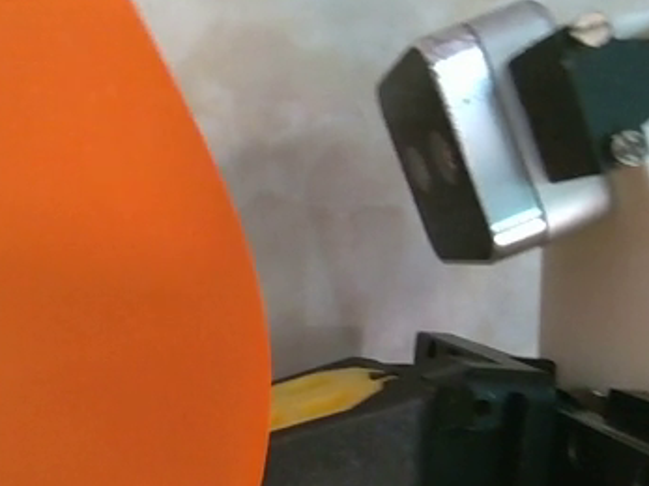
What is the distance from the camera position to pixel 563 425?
0.398 feet

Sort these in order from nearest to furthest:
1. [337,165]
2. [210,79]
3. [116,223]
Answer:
[116,223] < [210,79] < [337,165]

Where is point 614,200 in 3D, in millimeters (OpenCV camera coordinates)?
(46, -6, 125)

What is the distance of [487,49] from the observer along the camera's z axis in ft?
0.378

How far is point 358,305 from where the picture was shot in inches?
7.63

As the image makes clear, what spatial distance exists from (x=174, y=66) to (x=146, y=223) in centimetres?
4.0

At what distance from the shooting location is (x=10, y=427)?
0.404 ft

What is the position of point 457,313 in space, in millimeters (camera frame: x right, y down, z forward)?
(38, 21, 220)

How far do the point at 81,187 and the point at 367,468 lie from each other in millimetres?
72

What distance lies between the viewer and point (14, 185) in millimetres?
128

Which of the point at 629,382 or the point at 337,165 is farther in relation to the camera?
the point at 337,165

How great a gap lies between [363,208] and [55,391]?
97 mm

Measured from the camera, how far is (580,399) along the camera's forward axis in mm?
132

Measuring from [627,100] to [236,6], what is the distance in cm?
9.2

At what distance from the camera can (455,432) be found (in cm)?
11.8

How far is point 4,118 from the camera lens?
0.421 feet

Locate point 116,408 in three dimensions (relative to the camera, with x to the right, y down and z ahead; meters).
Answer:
(-0.039, 0.031, 0.133)

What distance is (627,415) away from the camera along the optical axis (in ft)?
0.387

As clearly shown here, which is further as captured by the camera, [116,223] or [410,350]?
[410,350]

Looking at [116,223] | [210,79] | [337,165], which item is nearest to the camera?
[116,223]
